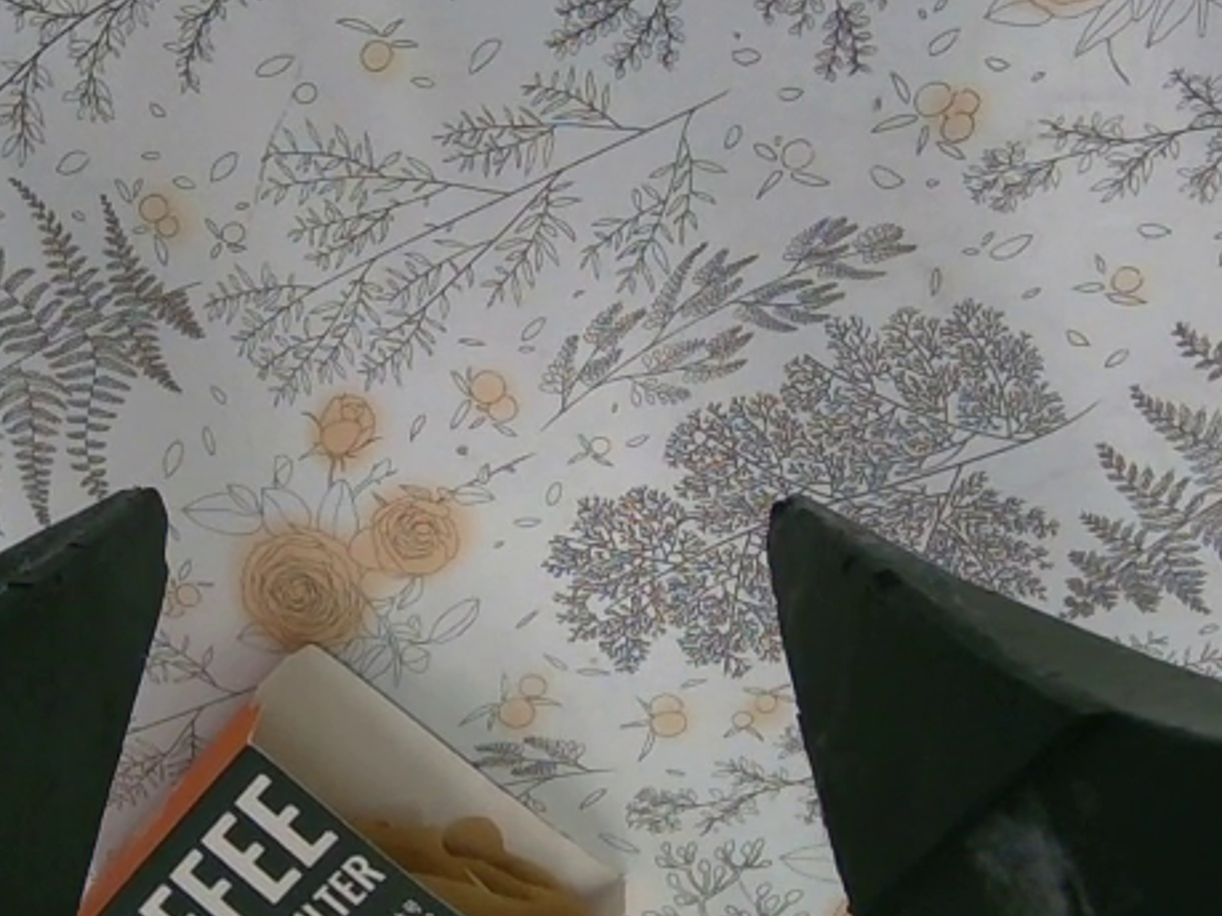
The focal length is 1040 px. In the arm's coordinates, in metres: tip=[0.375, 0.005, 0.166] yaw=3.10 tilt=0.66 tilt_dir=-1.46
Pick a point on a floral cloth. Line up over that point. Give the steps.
Floral cloth: at (475, 158)
Where the gripper would land: (526, 333)
Error right in the picture ≈ -0.015 m
Error up in the picture ≈ 0.049 m
Picture right, in the arm's axes = (cos(yaw), sin(yaw)) = (cos(3.10), sin(3.10)) = (-0.999, 0.042)
Picture up, in the arm's axes = (-sin(yaw), cos(yaw)) = (-0.042, -0.999)
Move = error right · picture right + error up · picture up = -0.015 · (-0.999, 0.042) + 0.049 · (-0.042, -0.999) = (0.013, -0.050) m
New position = tip + move = (0.375, 0.005) + (0.013, -0.050) = (0.388, -0.045) m
Distance to move = √(0.013² + (-0.050)²) = 0.052 m
Already lined up (within 0.02 m)? 0.052 ≥ 0.02, so no
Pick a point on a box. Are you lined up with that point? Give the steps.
Box: at (248, 901)
Where the gripper would land: (526, 333)
Error right in the picture ≈ -0.069 m
Error up in the picture ≈ -0.151 m
Picture right, in the arm's axes = (cos(yaw), sin(yaw)) = (cos(3.10), sin(3.10)) = (-0.999, 0.042)
Picture up, in the arm's axes = (-sin(yaw), cos(yaw)) = (-0.042, -0.999)
Move = error right · picture right + error up · picture up = -0.069 · (-0.999, 0.042) + (-0.151) · (-0.042, -0.999) = (0.075, 0.148) m
New position = tip + move = (0.375, 0.005) + (0.075, 0.148) = (0.450, 0.153) m
Distance to move = √(0.075² + 0.148²) = 0.166 m
Lined up (within 0.02 m)? 0.166 ≥ 0.02, so no
